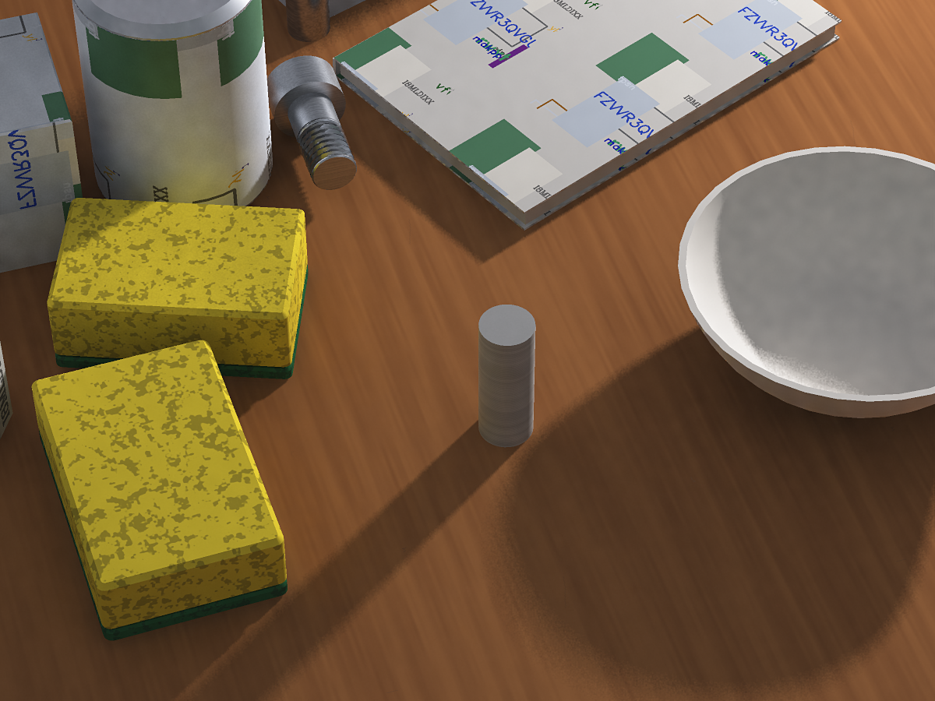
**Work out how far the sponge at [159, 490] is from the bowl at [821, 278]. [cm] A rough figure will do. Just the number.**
29

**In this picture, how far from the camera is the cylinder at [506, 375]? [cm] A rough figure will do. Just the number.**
108

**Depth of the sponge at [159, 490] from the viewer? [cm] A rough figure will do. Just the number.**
106

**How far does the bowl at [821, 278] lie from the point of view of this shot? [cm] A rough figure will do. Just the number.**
117

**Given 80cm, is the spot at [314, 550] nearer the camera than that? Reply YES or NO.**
NO

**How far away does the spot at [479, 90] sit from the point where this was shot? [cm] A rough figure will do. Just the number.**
124

